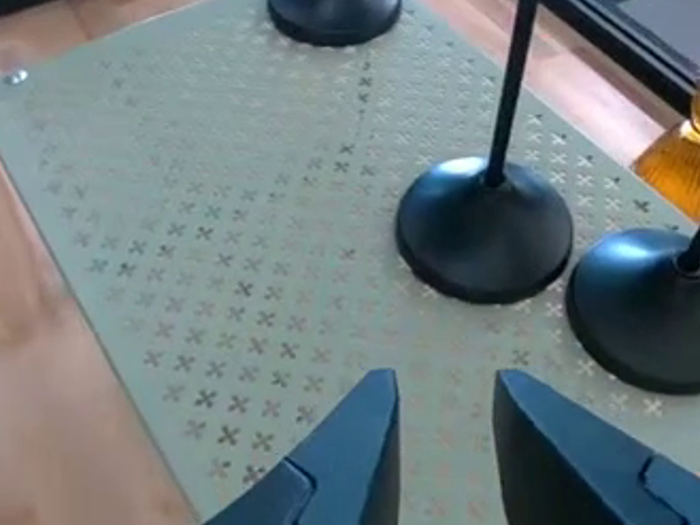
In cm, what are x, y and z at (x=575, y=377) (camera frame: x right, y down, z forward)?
(7.8, 4.0, 23.3)

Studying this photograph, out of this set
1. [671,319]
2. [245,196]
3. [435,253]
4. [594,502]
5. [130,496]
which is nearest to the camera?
[594,502]

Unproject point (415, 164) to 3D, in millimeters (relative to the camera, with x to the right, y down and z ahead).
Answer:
(28, -41, 295)

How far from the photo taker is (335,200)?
284mm

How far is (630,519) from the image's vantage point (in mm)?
61

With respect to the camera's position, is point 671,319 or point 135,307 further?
point 135,307

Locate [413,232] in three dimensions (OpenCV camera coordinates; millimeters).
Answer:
(24, -11, 260)

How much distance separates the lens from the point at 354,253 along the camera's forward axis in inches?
10.56

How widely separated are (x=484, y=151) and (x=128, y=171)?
150 millimetres

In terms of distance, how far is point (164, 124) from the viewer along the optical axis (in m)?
0.314

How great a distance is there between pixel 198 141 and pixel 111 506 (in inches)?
7.44

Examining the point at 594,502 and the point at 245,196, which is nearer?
the point at 594,502

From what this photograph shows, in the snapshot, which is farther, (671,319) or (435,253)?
(435,253)

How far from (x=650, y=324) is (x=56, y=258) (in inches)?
8.57

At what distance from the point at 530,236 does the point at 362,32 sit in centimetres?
14.9

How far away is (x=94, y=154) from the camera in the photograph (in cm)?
30.3

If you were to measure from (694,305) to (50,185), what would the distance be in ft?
0.825

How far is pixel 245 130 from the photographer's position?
1.018ft

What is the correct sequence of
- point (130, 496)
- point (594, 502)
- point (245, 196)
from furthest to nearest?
point (130, 496) > point (245, 196) > point (594, 502)

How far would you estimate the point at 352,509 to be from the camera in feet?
0.208

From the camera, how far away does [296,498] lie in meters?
0.066

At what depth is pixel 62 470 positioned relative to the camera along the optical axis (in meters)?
0.363

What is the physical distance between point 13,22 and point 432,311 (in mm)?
519
